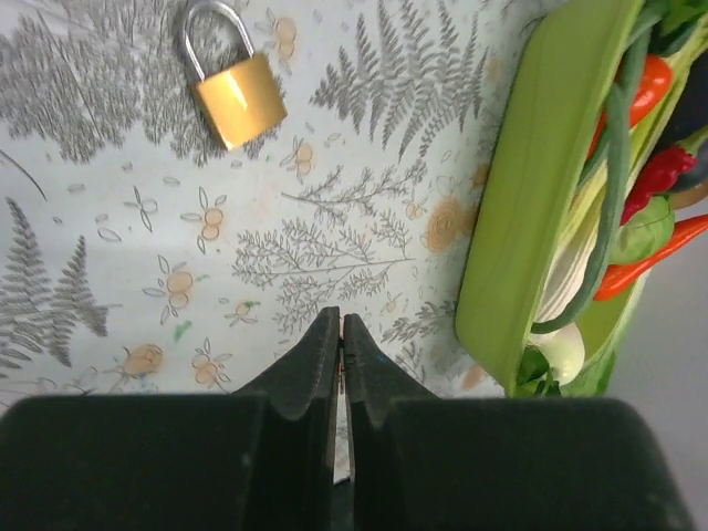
For my depth test, please say which of pixel [354, 61] and pixel [374, 268] is the farther object.
Pixel [374, 268]

Find the distance between pixel [464, 362] and the camera.
~46 centimeters

Compare the depth of pixel [586, 172] and pixel [345, 33]. Which is farther?
Pixel [586, 172]

Range to pixel [448, 31]?
~28 centimeters

Find the distance between pixel [660, 470] and pixel [374, 268].
~28 centimeters

Camera-to-pixel [660, 470] range?
~3 centimeters

